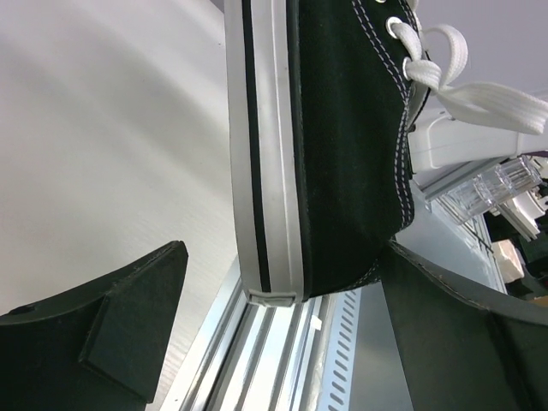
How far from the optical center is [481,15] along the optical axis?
53.9 cm

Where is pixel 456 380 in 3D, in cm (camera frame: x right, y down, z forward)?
(4.4, 4.3, 8.2)

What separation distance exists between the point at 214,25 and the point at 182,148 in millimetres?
301

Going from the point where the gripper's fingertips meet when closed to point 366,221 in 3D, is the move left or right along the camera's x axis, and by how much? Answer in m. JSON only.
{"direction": "right", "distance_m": 0.033}

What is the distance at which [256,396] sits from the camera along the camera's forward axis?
27.1 cm

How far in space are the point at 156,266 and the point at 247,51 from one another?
0.077m

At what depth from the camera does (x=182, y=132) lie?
0.372 meters

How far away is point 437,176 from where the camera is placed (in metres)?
0.748

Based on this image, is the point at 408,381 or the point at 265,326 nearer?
the point at 408,381

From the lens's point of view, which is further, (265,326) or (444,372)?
(265,326)

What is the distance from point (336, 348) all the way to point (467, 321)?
30.1 cm

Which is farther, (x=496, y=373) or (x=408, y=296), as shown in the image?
(x=408, y=296)

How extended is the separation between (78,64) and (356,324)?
0.407 m

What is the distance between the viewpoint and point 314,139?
0.110 m

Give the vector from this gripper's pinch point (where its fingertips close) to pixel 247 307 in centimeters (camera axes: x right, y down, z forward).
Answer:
(-2.9, 7.6, 16.2)

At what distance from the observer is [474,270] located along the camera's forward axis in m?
0.728

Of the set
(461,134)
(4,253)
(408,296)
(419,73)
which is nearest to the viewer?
(408,296)

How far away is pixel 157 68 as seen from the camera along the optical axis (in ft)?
1.314

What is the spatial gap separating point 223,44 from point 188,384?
0.486m

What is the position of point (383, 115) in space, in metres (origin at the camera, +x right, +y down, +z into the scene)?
(0.040, -0.034, 0.126)

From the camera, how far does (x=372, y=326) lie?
0.408m

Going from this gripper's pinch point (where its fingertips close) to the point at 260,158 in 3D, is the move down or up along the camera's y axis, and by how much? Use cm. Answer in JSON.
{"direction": "up", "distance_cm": 3.4}

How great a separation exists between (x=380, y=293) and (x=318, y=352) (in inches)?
6.22

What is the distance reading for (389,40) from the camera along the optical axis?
0.420 feet

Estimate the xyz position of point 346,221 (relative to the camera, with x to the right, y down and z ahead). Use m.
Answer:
(0.025, 0.006, 0.121)

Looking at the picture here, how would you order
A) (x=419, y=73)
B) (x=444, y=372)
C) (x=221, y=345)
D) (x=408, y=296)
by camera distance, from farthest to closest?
(x=221, y=345), (x=419, y=73), (x=408, y=296), (x=444, y=372)

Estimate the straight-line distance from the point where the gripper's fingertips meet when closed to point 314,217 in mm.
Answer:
41
